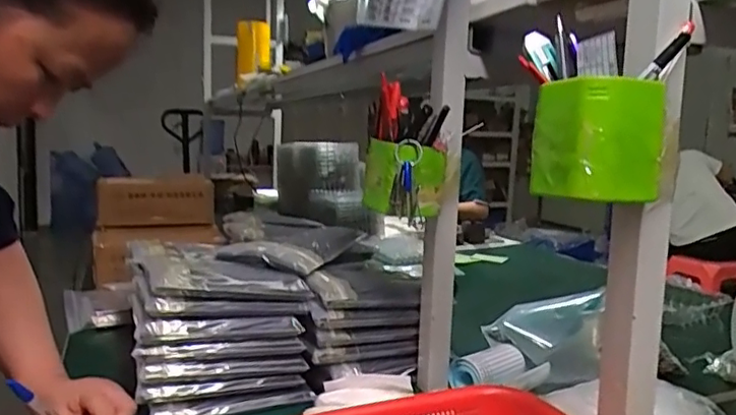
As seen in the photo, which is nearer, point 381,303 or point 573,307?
point 381,303

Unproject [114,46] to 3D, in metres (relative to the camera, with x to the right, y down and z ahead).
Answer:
(-0.215, -0.137, 0.497)

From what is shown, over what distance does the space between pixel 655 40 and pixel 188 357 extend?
56.3 centimetres

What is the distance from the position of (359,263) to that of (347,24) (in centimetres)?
46.6

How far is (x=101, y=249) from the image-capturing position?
1.25 meters

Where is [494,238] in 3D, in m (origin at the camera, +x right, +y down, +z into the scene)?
(0.415, 0.102, 1.925)

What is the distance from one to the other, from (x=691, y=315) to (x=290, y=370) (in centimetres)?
80.6

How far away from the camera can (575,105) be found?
394 millimetres

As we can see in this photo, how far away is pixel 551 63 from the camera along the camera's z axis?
1.454 ft

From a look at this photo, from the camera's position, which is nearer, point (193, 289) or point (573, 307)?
point (193, 289)

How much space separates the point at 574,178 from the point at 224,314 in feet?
1.49

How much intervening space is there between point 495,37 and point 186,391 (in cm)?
55.0

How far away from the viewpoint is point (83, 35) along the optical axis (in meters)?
0.52

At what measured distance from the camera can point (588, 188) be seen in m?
0.39

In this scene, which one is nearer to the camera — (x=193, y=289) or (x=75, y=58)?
(x=75, y=58)

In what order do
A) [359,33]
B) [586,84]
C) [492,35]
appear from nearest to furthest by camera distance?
[586,84]
[492,35]
[359,33]

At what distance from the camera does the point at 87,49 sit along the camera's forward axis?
1.669 feet

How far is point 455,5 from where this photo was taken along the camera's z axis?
65.1cm

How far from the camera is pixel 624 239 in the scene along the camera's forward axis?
1.479 ft

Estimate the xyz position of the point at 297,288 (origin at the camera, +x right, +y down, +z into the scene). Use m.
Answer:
(-0.088, 0.101, 0.733)

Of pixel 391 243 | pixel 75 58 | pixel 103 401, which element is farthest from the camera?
pixel 391 243

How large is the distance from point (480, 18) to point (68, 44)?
431 millimetres

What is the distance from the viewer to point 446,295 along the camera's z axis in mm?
750
